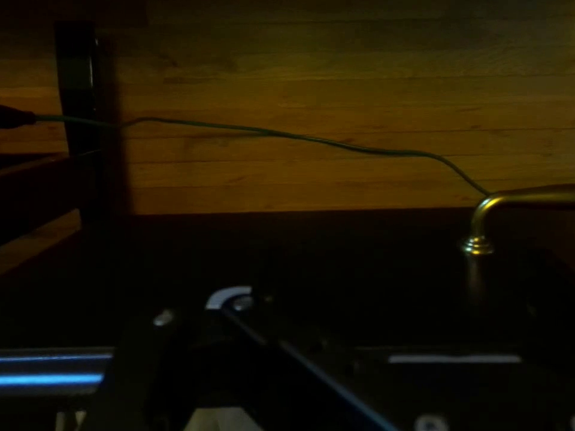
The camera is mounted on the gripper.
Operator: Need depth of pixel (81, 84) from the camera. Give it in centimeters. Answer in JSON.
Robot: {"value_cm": 96.7}
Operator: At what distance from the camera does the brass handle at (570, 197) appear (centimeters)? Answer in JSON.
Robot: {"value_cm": 21.4}
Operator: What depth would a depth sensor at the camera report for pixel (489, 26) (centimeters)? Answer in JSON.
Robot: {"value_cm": 101.8}
